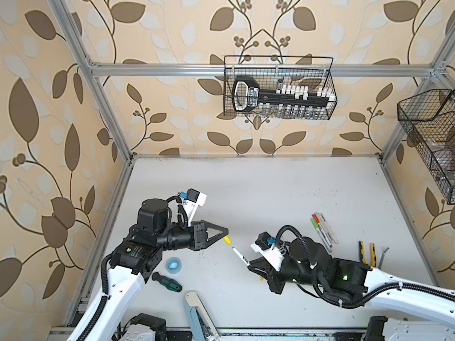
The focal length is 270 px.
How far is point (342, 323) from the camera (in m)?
0.81
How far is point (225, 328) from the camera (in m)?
0.79
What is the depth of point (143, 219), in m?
0.56
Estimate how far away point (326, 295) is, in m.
0.55
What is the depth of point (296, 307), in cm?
82.0
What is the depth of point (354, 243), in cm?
95.2
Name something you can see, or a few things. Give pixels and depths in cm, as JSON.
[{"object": "blue tape roll", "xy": [173, 265], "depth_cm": 91.1}, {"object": "blue white stapler", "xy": [205, 332], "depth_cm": 75.1}, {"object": "green black screwdriver", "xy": [172, 284], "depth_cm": 84.7}]
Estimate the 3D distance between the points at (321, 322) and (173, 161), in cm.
87.5
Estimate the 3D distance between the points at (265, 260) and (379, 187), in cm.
74.0
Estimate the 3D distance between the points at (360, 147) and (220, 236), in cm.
87.9
